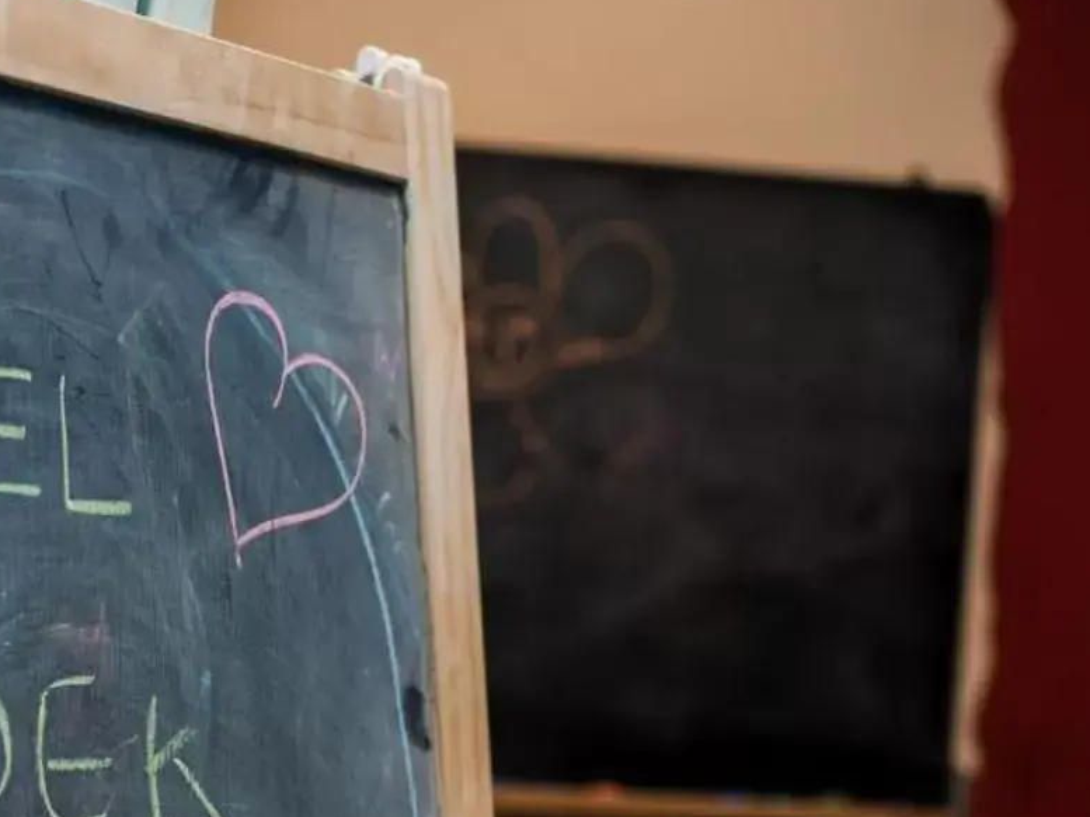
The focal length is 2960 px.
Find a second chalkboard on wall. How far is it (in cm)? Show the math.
Pixel: (721, 473)
Edge pixels: (688, 170), (755, 788)
Size in the image = sqrt((755 - 688)**2 + (788 - 170)**2) = 622 px
Physical size ~ 53.0 cm
Depth = focal length * physical size / size in the image = 2960 * 53.0 / 622 = 252.2 cm
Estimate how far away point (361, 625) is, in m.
1.268
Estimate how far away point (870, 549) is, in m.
2.566
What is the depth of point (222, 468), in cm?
122.7
